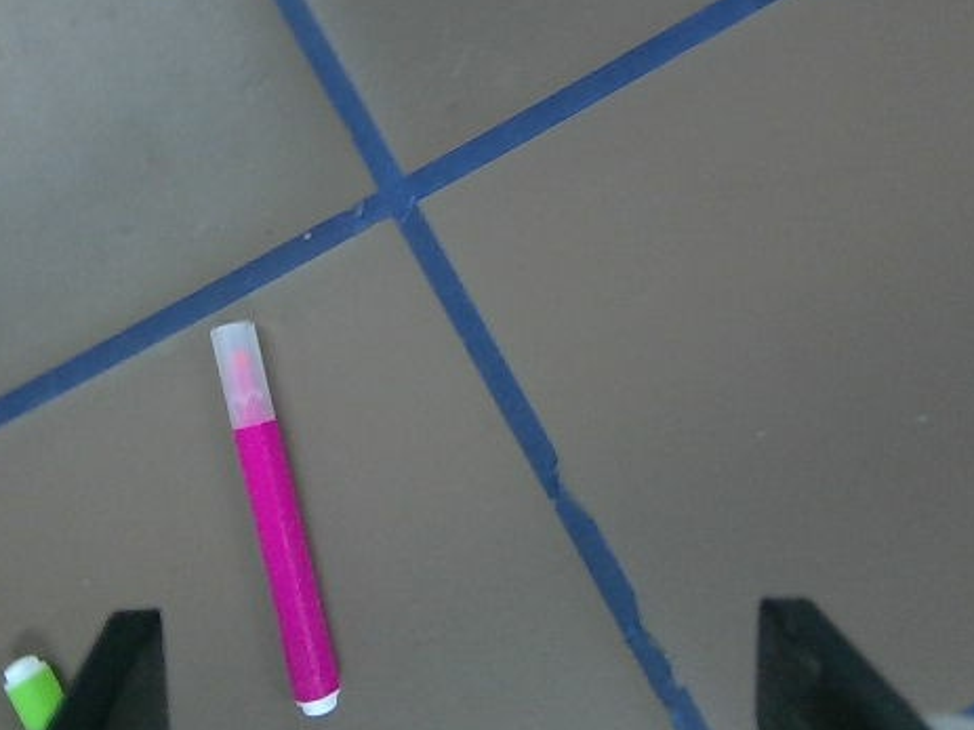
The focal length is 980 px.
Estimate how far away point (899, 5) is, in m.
0.328
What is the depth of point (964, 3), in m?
0.326
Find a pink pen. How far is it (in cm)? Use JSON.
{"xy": [282, 539], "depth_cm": 32.8}
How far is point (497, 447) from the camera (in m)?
0.332
